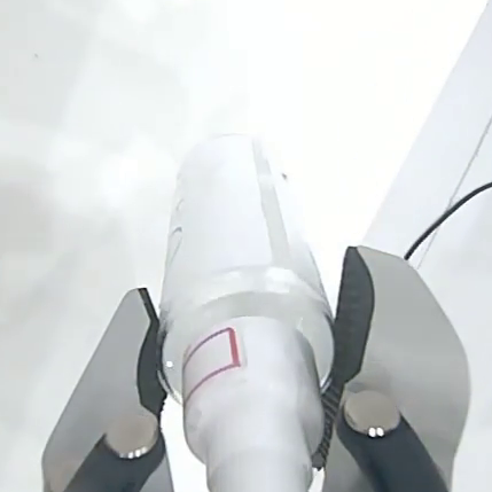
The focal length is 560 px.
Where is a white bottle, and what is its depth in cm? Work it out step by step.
Position in the image: (246, 313)
Endpoints: (164, 367), (331, 357)
Size in the image = √((331 - 164)² + (367 - 357)²) = 167 px
Real size ≈ 3.3 cm
Distance = focal length · real size / size in the image = 560 · 3.3 / 167 = 11.1 cm
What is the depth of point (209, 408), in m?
0.098
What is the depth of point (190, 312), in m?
0.112
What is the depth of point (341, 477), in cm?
9.0
